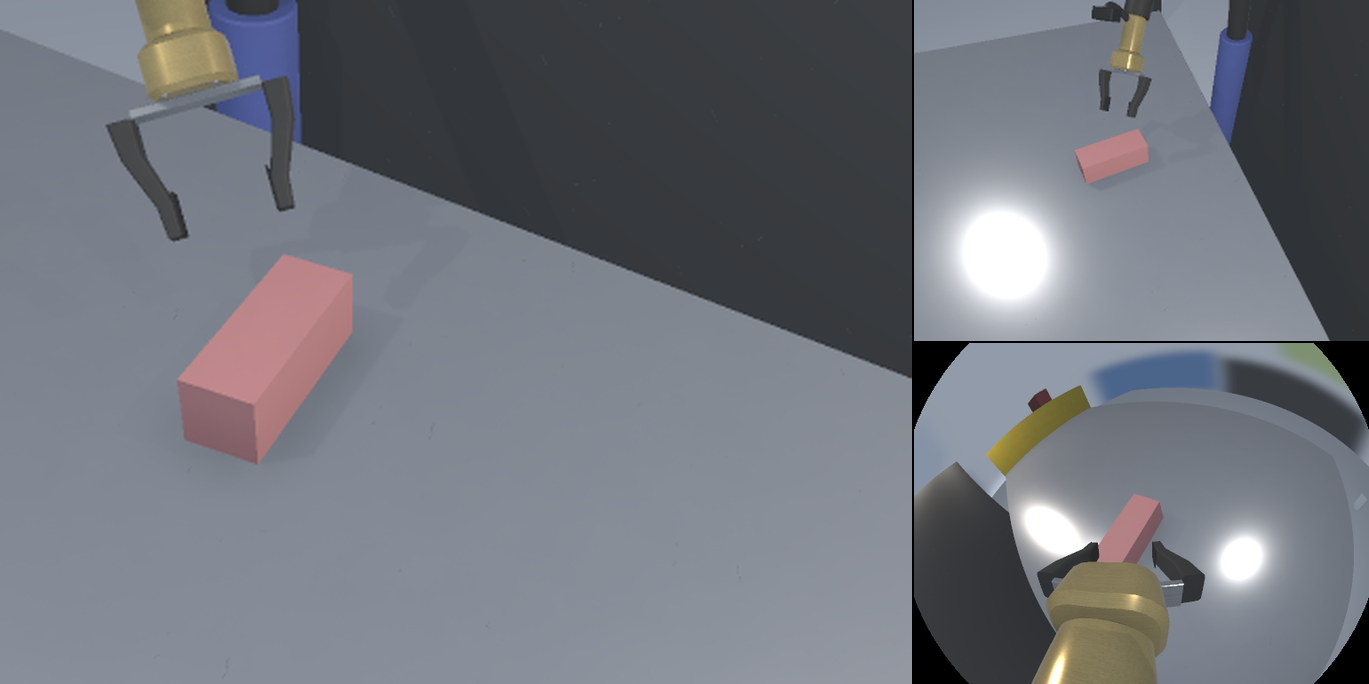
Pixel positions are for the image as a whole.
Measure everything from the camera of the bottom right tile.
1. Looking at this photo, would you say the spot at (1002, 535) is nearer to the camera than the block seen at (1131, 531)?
No
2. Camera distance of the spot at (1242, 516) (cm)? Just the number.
26
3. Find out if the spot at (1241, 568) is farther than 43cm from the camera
No
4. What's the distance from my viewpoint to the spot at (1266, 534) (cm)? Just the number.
22
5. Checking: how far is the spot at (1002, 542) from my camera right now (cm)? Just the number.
64
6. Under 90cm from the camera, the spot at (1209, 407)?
Yes
